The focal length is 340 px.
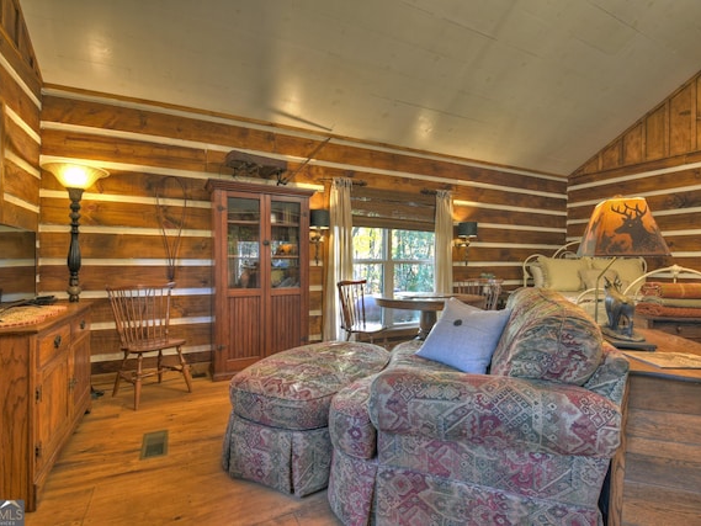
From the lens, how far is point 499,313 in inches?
75.6

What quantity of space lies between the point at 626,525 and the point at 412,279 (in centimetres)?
353

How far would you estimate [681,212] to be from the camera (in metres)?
4.51

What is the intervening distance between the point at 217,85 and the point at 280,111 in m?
0.63

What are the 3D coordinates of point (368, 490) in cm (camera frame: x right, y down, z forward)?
(7, 90, 136)

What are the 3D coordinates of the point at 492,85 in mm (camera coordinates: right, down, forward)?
(1511, -1899, 3734)

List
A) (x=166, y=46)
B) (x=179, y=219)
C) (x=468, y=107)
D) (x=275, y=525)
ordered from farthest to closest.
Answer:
1. (x=468, y=107)
2. (x=179, y=219)
3. (x=166, y=46)
4. (x=275, y=525)

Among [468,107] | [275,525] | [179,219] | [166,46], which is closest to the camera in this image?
[275,525]

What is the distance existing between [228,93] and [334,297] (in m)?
2.29

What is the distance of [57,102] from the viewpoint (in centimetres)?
279

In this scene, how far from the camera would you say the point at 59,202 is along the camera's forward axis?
2.80 metres

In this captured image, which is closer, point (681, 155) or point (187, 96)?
point (187, 96)

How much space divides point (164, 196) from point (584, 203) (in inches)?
230

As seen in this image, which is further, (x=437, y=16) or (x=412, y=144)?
(x=412, y=144)

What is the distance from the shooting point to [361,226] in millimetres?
4154

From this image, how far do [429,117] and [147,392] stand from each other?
3934 millimetres

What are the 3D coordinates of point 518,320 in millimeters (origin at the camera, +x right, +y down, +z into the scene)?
(787, 272, 1648)

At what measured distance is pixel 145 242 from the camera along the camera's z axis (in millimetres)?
3095

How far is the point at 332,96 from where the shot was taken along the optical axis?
3.44 m

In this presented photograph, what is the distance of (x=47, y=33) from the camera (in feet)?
8.10

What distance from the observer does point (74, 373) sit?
2.04 meters

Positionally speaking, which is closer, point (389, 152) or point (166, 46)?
point (166, 46)

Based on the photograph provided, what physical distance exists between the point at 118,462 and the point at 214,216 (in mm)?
1894
